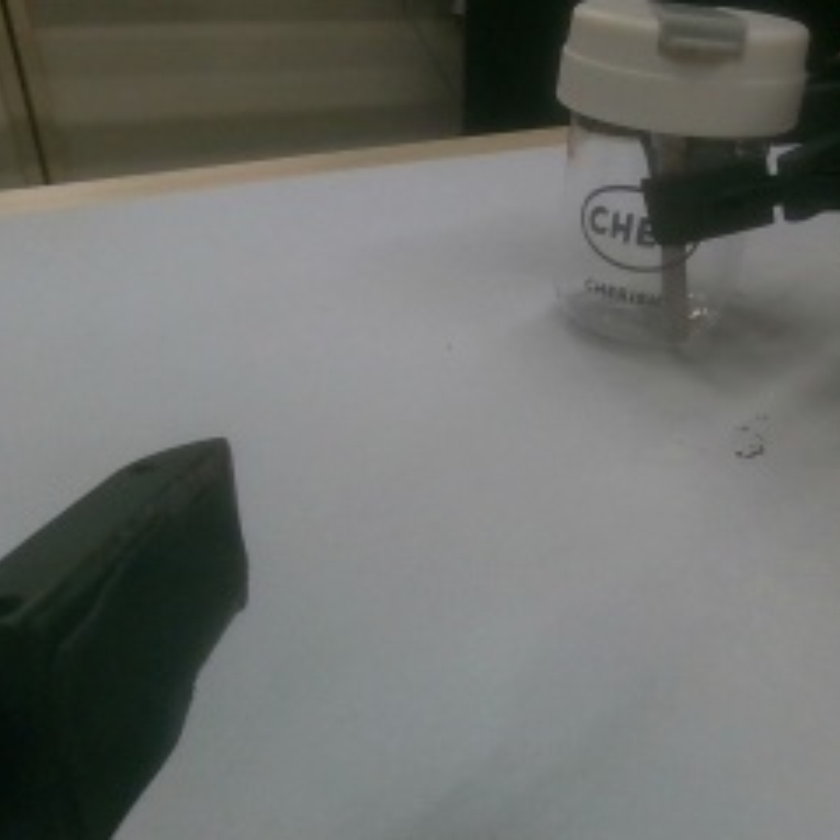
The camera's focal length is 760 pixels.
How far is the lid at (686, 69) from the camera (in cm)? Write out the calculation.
True size ~ 7.7 cm
Edge pixels: (564, 59), (804, 80)
Apparent size = sqrt((804 - 564)**2 + (80 - 59)**2) = 241 px
Distance from the camera = focal length * true size / apparent size = 760 * 7.7 / 241 = 24.3 cm
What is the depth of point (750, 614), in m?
0.19
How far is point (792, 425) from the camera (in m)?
0.27
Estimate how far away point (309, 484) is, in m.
0.21
